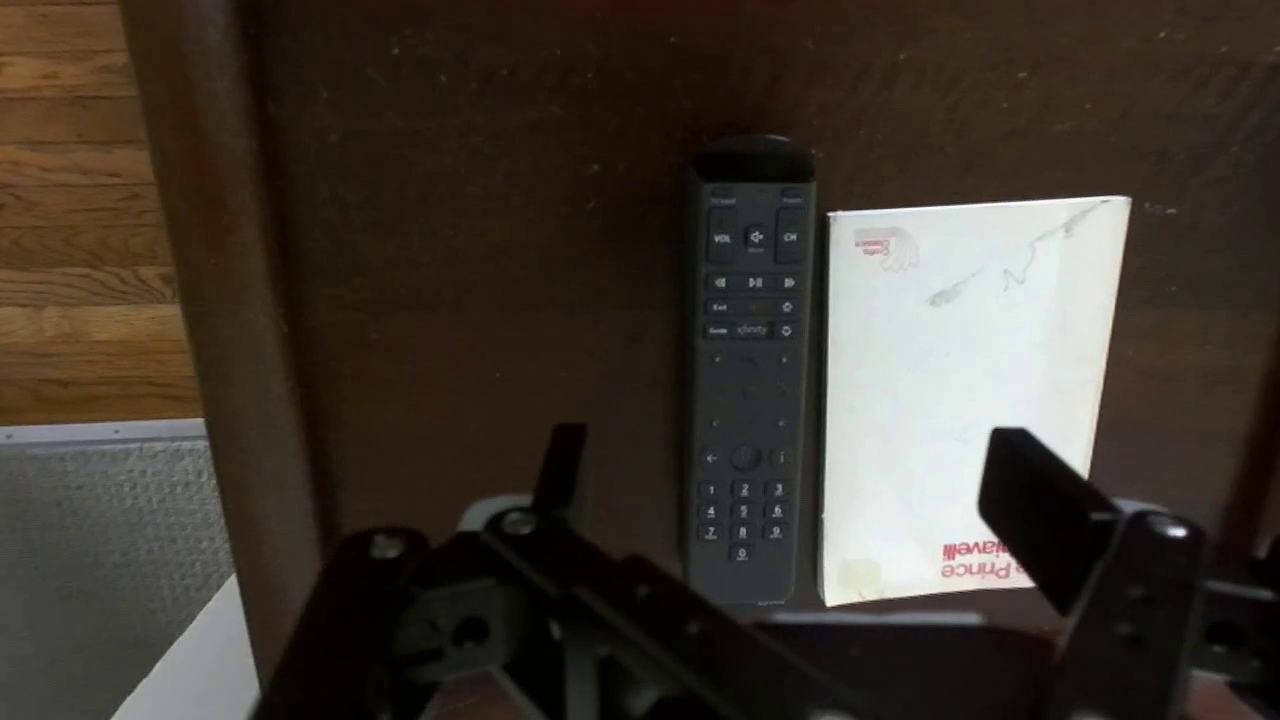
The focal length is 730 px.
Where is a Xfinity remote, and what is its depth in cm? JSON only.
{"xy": [748, 188], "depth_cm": 26.1}
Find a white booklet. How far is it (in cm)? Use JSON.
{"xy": [971, 286], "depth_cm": 31.1}
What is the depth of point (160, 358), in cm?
103.3
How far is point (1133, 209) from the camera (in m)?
0.307
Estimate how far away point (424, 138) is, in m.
0.294
